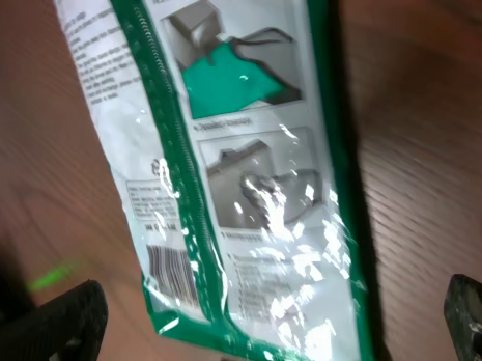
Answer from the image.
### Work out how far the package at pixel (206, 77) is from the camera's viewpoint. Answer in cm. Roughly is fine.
13 cm.

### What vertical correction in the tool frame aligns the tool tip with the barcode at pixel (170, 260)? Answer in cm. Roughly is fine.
Down by 4 cm.

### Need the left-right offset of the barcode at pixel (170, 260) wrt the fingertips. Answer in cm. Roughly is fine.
Left by 5 cm.

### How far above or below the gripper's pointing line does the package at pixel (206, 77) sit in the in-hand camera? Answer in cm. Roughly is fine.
Up by 6 cm.

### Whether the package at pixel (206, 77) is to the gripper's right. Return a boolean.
False

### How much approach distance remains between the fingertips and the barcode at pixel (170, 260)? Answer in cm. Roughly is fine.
7 cm.

